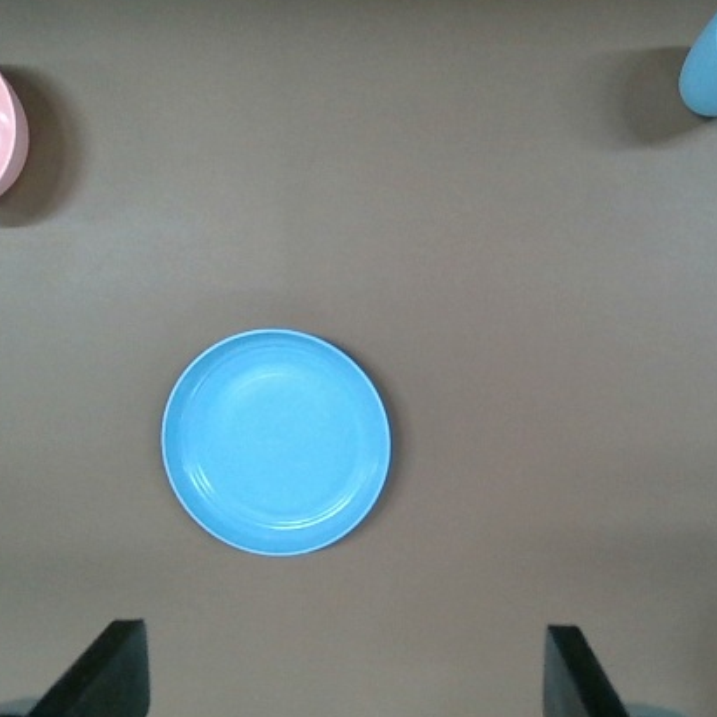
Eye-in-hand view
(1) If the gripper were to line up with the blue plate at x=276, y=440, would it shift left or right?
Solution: left
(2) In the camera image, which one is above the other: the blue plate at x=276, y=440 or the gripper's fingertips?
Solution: the blue plate at x=276, y=440
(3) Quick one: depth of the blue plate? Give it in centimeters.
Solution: 60.0
